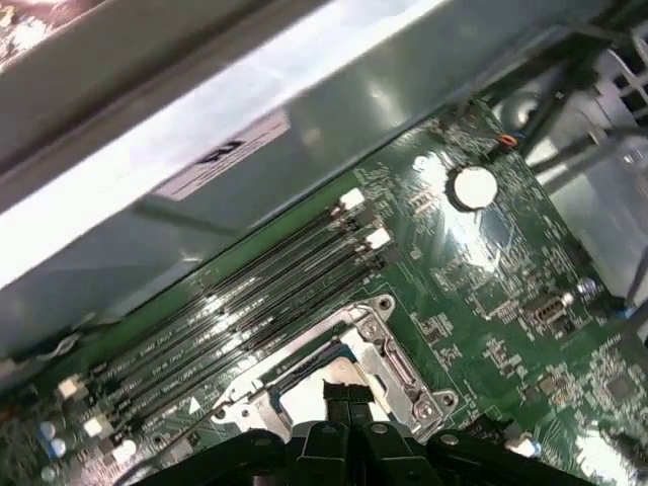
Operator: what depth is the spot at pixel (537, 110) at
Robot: around 20.6 cm
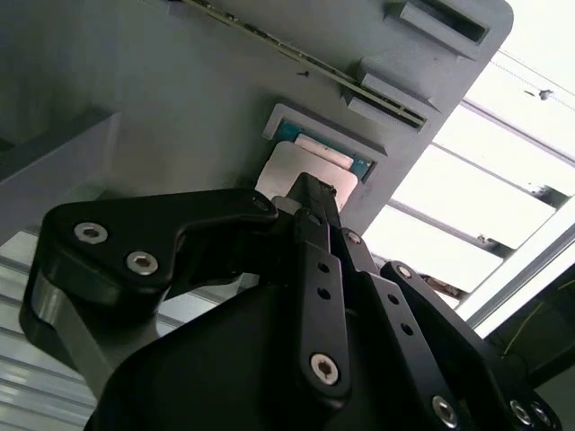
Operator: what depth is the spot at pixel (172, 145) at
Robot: around 18.1 cm
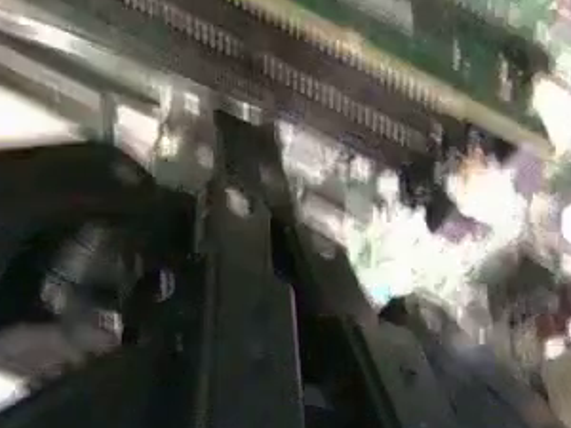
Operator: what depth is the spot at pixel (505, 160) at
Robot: around 14.0 cm
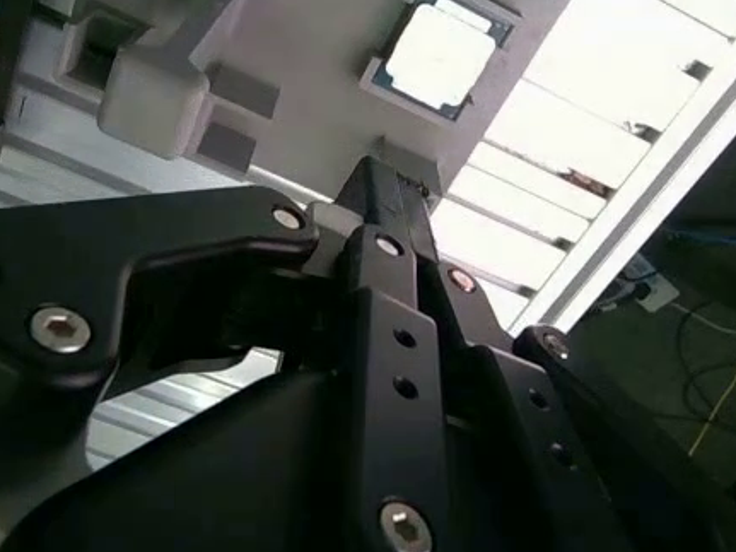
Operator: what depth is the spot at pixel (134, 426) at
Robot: around 49.6 cm
